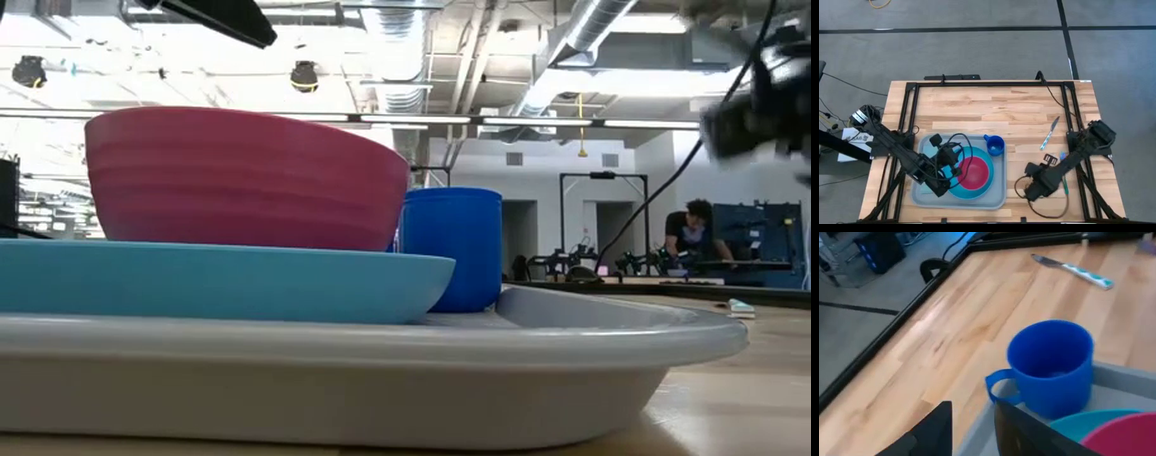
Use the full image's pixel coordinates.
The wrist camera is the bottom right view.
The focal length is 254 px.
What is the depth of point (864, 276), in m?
3.650
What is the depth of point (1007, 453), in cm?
8.8
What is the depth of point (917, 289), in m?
2.752
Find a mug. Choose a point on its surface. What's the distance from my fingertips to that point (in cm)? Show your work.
Where the fingertips would meet: pixel (975, 412), depth ≈ 11.0 cm
Mug: pixel (1049, 369), depth ≈ 33.0 cm
Forward = object depth - fingertip depth = 33.0 - 11.0 = 22.0 cm
Right of the fingertips ≈ 11.8 cm
Down from the fingertips ≈ -1.7 cm
Distance = √(forward² + right² + down²) = √(22.0² + 11.8² + (-1.7)²) = 25.0 cm
